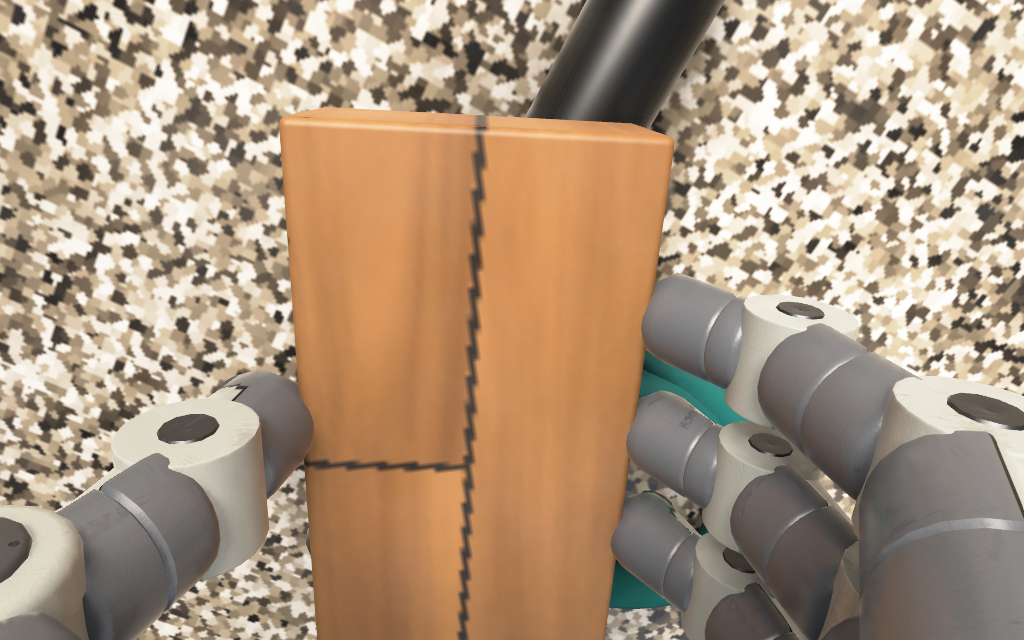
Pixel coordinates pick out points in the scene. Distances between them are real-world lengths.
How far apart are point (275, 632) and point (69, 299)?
155 millimetres

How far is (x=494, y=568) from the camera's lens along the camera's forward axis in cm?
16.7

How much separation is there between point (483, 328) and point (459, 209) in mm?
27

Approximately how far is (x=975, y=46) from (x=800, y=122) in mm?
55

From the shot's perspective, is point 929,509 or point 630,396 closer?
point 929,509

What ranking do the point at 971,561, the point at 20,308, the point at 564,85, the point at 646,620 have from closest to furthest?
the point at 971,561, the point at 564,85, the point at 20,308, the point at 646,620

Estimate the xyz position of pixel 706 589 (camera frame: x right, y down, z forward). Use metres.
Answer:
(0.044, 0.060, 0.143)

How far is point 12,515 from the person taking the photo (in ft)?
0.310

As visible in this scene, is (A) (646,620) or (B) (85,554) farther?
(A) (646,620)

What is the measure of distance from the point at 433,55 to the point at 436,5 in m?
0.013

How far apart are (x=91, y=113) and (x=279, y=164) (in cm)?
5.5

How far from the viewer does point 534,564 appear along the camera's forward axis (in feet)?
0.548

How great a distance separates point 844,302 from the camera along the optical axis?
0.729 feet

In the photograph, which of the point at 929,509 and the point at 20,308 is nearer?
the point at 929,509

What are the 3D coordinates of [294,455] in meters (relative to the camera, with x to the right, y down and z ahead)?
(-0.048, 0.030, 0.140)

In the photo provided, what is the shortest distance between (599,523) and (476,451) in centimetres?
3.8

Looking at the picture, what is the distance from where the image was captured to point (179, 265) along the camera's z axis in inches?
8.16

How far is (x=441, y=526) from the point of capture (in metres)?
0.161

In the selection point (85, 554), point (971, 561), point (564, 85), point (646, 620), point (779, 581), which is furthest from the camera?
point (646, 620)

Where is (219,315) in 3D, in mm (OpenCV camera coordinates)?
(-98, -2, 214)

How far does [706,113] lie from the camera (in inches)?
7.76

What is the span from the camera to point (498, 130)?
0.419ft

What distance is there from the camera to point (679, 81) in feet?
0.635
